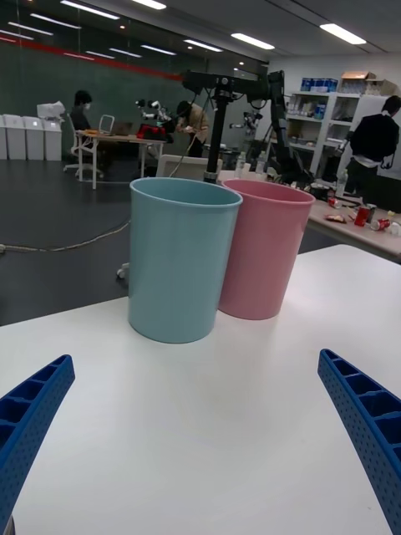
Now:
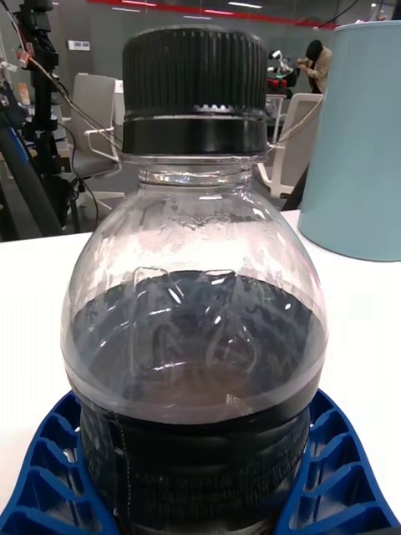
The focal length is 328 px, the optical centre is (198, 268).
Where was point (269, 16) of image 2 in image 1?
[148, 66]
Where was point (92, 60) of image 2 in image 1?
out of view
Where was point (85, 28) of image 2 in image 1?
out of view
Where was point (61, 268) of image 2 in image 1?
out of view
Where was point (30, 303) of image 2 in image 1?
out of view
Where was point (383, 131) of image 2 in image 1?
[162, 259]
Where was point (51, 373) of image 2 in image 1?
out of view
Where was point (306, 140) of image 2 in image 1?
hidden
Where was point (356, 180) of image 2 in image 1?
[152, 288]
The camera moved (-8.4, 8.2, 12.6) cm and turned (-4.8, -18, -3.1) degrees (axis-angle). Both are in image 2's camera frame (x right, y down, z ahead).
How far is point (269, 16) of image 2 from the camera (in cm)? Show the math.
Same point in image 1: (148, 66)
Lens distortion: small
With the camera's turn undone = (148, 66) rotated by (4.8, 18, 3.1) degrees = (265, 24)
Shift in y = 24 - 16 = 8 px, too small to triangulate
Estimated depth ~ 620.5 cm
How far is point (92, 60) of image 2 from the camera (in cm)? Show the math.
Same point in image 1: out of view, so can't triangulate
Estimated depth ~ 530.3 cm
